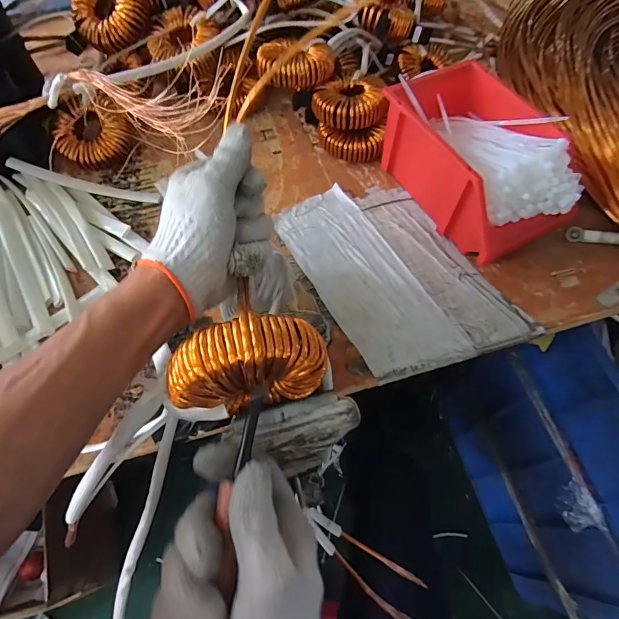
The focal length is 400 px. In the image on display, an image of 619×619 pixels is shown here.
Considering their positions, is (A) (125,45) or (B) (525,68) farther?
(B) (525,68)

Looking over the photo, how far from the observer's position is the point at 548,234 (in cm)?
55.7

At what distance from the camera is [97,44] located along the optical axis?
1.912 feet

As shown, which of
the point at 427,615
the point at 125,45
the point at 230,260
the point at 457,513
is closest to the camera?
the point at 230,260

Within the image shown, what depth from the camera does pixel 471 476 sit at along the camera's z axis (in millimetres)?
1104

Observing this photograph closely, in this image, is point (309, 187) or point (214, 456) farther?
point (309, 187)

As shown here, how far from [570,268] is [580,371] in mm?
190

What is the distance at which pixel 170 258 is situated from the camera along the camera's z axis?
0.275m

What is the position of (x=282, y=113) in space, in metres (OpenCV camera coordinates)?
(-0.046, -0.334, 0.676)

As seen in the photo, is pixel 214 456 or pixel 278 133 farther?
pixel 278 133

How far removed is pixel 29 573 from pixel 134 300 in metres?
0.862

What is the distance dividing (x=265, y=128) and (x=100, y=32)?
0.866 feet

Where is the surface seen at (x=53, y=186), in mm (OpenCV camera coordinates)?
(-363, -174, 562)

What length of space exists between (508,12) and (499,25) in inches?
2.12

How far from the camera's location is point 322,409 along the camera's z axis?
307mm

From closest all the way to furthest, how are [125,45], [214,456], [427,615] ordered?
[214,456]
[427,615]
[125,45]

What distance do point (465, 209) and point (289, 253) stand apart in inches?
8.99

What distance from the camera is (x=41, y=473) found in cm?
23.5

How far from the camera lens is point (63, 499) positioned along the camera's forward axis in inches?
30.57

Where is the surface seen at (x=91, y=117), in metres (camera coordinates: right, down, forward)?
(-0.327, -0.289, 0.596)

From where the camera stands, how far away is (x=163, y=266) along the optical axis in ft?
0.895

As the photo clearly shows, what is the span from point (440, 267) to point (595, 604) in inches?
28.20

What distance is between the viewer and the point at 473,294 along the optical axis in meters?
0.506
